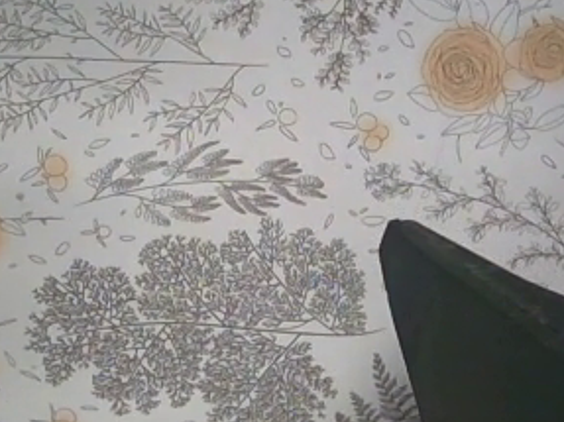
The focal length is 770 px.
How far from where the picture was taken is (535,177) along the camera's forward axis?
38.1 centimetres

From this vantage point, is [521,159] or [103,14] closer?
[103,14]

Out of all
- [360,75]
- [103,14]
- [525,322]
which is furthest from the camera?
[360,75]

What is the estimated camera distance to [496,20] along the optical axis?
36.6cm

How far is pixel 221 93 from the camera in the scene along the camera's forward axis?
34.4 cm

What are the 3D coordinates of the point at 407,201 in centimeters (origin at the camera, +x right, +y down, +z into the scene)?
(5.7, -0.5, 36.9)

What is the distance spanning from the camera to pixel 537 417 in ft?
0.319

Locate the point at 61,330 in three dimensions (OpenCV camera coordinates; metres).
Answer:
(-0.100, 0.054, 0.344)

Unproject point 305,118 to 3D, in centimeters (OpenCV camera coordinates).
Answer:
(1.0, -4.2, 35.4)

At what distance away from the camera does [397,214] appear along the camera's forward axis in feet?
1.211

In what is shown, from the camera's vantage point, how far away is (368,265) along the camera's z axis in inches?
14.56

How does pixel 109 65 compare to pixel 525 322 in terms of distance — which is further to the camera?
pixel 109 65

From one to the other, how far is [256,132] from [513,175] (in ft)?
0.404

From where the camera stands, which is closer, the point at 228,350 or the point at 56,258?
the point at 56,258

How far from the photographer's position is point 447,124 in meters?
0.368

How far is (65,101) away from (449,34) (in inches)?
6.98

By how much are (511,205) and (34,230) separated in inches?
8.70

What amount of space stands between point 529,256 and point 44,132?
23.3 centimetres

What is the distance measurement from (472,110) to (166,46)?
0.145 m

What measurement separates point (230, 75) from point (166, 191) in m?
0.060

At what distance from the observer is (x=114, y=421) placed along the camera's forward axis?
355 millimetres

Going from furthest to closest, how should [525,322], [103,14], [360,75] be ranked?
[360,75] > [103,14] > [525,322]

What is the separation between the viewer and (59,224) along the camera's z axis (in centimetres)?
33.7
